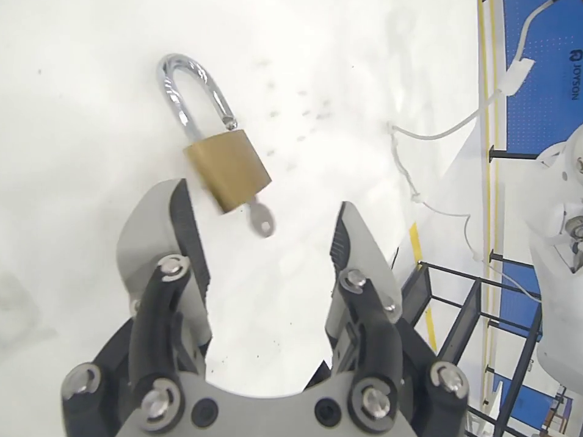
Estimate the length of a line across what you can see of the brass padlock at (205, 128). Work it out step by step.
Real span ≈ 12.5 cm
Edge pixels: (164, 58), (270, 235)
Apparent span = sqrt((270 - 164)^2 + (235 - 58)^2) = 206 px
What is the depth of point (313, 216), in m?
0.240
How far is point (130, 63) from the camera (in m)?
0.127
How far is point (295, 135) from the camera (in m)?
0.206
